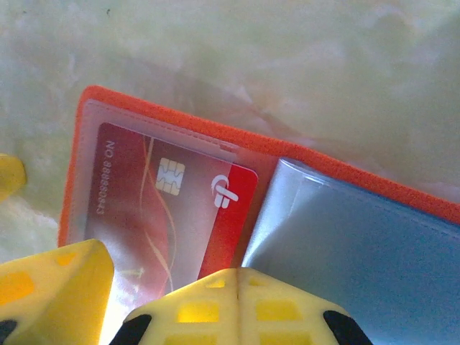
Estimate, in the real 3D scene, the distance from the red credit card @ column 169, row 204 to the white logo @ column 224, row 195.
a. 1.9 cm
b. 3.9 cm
a
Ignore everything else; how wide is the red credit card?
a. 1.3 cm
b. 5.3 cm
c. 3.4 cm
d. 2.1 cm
b
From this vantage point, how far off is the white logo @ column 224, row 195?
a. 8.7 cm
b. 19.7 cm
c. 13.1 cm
a
